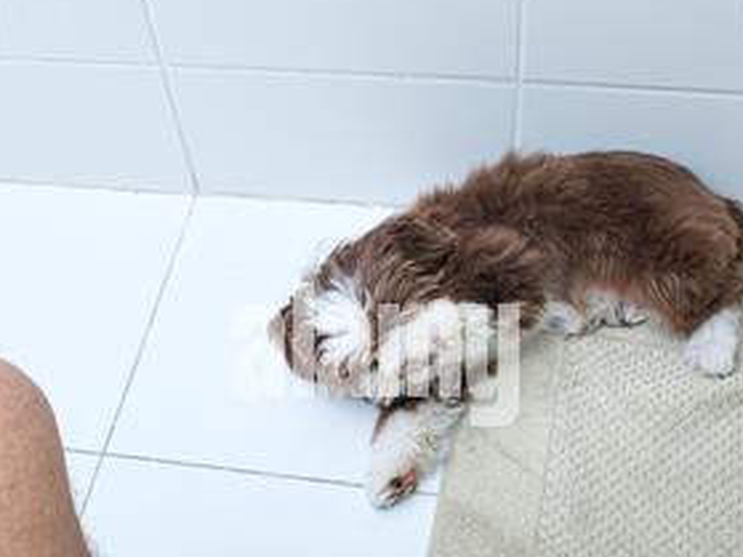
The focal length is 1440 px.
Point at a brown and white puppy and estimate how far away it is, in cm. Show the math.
Location: (528, 265)
Opposite edges: (288, 361), (741, 211)
Size in the image = sqrt((741 - 288)^2 + (361 - 211)^2) = 477 px
Physical size ≈ 34.0 cm
Distance from the camera = focal length * physical size / size in the image = 1440 * 34.0 / 477 = 102.6 cm
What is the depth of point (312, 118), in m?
1.142
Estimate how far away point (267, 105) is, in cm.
114.0
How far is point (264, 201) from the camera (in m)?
1.233
